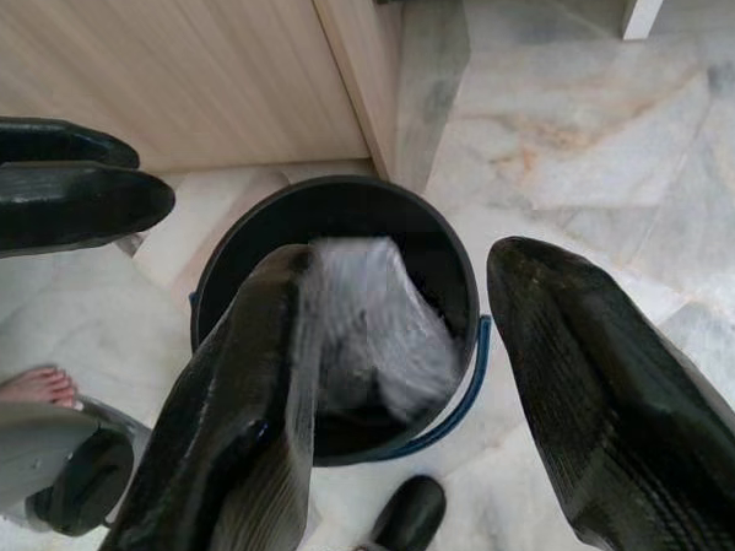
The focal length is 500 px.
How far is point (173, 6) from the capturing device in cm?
46.1

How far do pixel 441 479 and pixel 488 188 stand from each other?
436 millimetres

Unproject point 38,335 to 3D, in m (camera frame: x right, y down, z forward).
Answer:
(-0.600, 0.109, 0.902)

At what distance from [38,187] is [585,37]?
0.913m

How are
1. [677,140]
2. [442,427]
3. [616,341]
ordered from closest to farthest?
[616,341]
[442,427]
[677,140]

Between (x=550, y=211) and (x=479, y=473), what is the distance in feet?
1.284

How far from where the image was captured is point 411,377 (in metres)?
0.537

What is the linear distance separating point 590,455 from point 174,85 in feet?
2.059

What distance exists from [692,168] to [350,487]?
0.676m

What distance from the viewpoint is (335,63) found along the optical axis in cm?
53.1

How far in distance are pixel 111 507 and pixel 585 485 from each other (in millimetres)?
446

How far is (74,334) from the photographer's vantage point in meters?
0.885

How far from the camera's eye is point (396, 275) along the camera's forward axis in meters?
0.507

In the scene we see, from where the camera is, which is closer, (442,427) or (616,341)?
(616,341)

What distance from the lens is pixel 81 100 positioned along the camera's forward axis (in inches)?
24.32

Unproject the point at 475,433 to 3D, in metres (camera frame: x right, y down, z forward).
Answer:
(0.145, 0.213, 0.676)

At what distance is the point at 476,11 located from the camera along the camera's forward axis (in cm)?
87.7

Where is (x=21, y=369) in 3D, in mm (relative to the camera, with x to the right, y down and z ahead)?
(-622, 169, 890)

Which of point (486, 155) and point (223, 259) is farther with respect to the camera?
point (486, 155)

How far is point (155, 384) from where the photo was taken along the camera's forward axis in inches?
32.13

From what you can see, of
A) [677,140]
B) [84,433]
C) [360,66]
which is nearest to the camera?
[84,433]

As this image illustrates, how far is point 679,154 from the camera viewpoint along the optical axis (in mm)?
738
